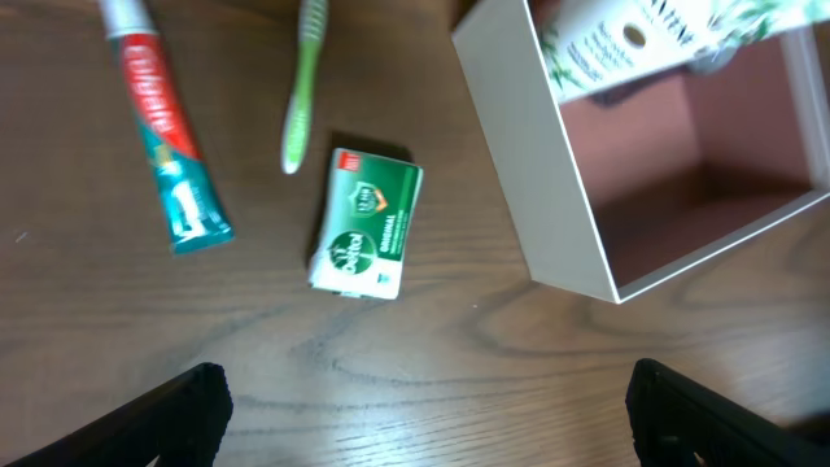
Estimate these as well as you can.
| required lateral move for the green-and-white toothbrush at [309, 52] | left |
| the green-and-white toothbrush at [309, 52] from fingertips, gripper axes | 68 mm to the left, 59 mm up, 215 mm forward |
